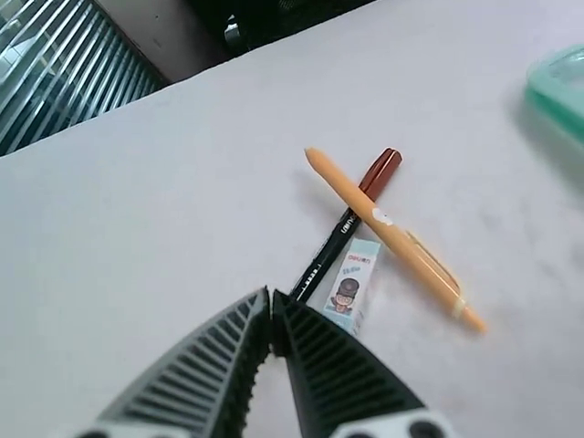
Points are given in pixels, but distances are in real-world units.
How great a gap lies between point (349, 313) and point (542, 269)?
8.0cm

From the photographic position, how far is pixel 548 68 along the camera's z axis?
0.213 meters

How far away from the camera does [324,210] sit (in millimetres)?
221

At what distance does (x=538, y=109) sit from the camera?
0.210 meters

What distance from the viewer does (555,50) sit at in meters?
0.227

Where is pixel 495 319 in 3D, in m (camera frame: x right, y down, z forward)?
(0.084, 0.042, 0.165)

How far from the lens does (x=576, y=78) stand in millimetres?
210

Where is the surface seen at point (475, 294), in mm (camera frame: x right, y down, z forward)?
(80, 33, 172)

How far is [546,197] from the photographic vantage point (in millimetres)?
185

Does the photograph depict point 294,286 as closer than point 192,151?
Yes

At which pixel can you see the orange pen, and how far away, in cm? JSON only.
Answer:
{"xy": [392, 238], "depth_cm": 17.5}

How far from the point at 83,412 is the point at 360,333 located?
0.142m

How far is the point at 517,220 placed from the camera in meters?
0.183

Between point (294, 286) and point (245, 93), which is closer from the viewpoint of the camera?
point (294, 286)

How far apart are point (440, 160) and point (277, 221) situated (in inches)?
3.55

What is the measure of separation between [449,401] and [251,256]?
11.2 centimetres

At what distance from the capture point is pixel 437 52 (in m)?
0.254
